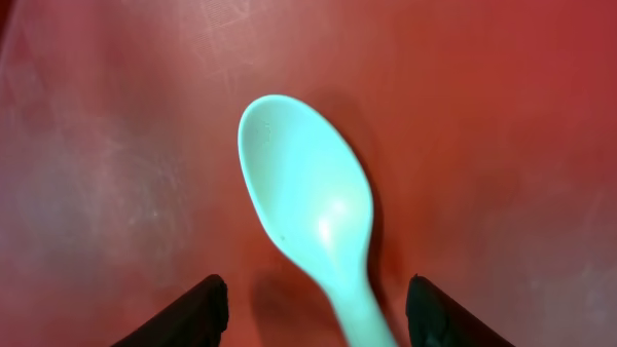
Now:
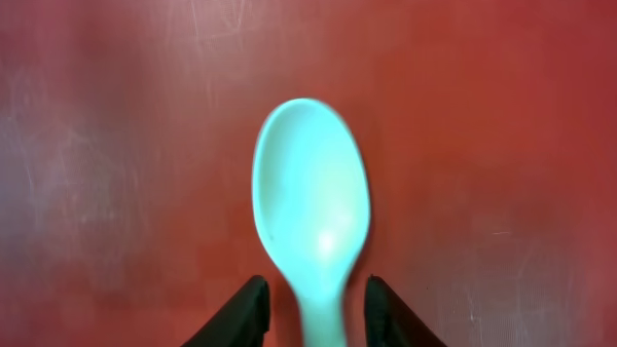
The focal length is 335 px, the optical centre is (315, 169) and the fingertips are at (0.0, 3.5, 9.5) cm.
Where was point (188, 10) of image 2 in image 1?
[197, 3]
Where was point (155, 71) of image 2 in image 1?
[174, 70]
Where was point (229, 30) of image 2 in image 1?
[237, 17]
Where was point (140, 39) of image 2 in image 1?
[156, 41]
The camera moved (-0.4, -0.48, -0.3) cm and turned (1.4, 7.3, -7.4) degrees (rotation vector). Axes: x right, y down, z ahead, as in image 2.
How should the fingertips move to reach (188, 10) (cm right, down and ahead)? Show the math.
Match in image 1: (197, 3)
Lens distortion: small
Without the rotation = (197, 3) rotated by (-1.4, -7.3, 7.4) degrees = (172, -12)
Parallax in y = -12 - 10 = -22 px
Pixels from centre = -12 - 169 = -181 px
Depth = (focal length × move down - pixels from centre × move ahead) / parallax = (335 × (-0.48) - (-181) × (-0.3)) / (-22) = (-160.8 - 54.3) / (-22) = -215.1 / (-22) = 9.8 cm
Right of the camera = (x - centre x) × depth / focal length = (188 - 315) × 9.8 / 335 = -3.7 cm
Down from the camera = (y - centre y) × depth / focal length = (10 - 169) × 9.8 / 335 = -4.7 cm
From the fingertips = (right, down, depth) - fingertips = (-3.7, -4.7, 9.8) - (0.0, 3.5, 9.5) = (-3.7, -8.2, 0.3) cm
Would closing now pinch that exact spot? no
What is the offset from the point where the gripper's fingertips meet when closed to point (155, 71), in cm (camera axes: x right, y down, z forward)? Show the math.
Match in image 1: (174, 70)
Lens distortion: small
Without the rotation = (174, 70) rotated by (-1.4, -7.3, 7.4) degrees = (137, 52)
Parallax in y = 52 - 71 = -19 px
Pixels from centre = 52 - 169 = -117 px
Depth = (focal length × move down - pixels from centre × move ahead) / parallax = (335 × (-0.48) - (-117) × (-0.3)) / (-19) = (-160.8 - 35.1) / (-19) = -195.9 / (-19) = 10.3 cm
Right of the camera = (x - centre x) × depth / focal length = (155 - 315) × 10.3 / 335 = -4.9 cm
Down from the camera = (y - centre y) × depth / focal length = (71 - 169) × 10.3 / 335 = -3.0 cm
From the fingertips = (right, down, depth) - fingertips = (-4.9, -3.0, 10.3) - (0.0, 3.5, 9.5) = (-4.9, -6.5, 0.8) cm
Would closing now pinch that exact spot? no
